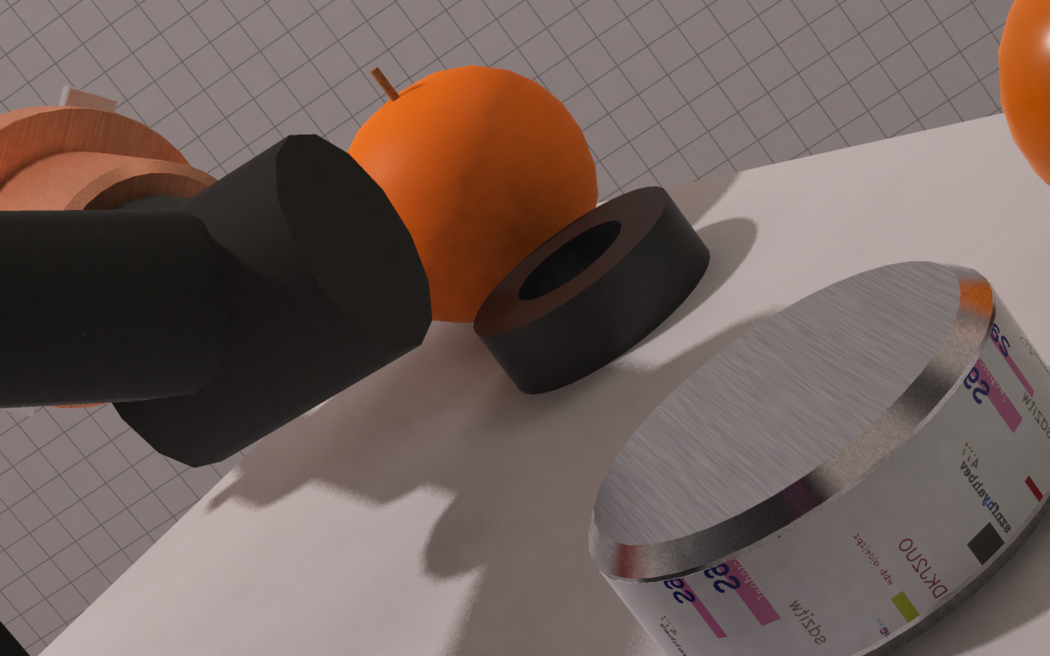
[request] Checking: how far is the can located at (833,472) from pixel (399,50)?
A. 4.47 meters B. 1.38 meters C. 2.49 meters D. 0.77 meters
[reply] C. 2.49 meters
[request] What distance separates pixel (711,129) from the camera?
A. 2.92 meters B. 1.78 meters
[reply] A. 2.92 meters
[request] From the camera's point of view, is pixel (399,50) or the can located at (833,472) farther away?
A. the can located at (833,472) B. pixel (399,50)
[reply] B. pixel (399,50)
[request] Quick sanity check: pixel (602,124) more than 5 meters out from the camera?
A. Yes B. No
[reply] B. No
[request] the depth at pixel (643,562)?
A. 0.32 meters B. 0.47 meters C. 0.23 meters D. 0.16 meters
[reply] B. 0.47 meters
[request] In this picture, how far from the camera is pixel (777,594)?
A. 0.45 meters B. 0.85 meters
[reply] A. 0.45 meters
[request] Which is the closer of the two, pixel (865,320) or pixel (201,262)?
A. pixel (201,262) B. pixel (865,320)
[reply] B. pixel (865,320)
